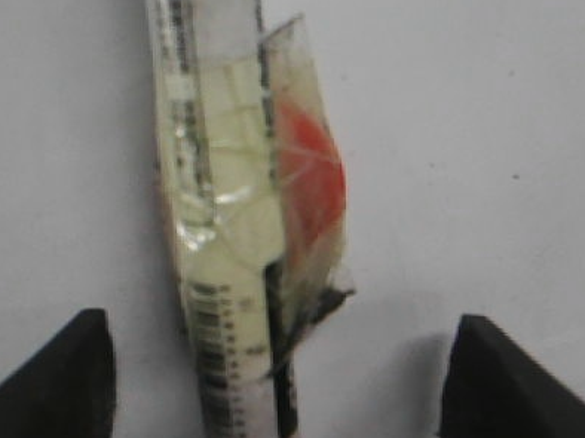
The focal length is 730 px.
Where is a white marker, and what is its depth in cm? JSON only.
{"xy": [216, 171], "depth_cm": 9.7}
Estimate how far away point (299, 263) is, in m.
0.105
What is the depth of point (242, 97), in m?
0.096
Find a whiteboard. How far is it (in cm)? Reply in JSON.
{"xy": [579, 126], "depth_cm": 12.6}
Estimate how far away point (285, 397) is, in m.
0.108
